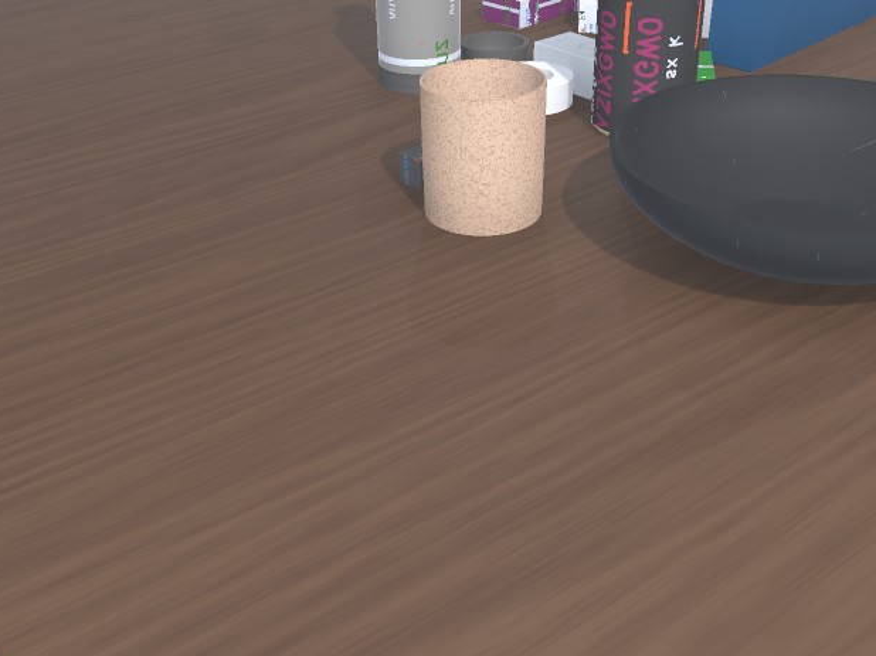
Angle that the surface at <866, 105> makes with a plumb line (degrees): 22
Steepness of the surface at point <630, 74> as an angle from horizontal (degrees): 90
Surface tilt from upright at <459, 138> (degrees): 0
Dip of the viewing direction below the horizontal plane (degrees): 32
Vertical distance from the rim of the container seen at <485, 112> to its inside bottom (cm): 7.1
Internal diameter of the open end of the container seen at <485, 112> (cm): 6.5
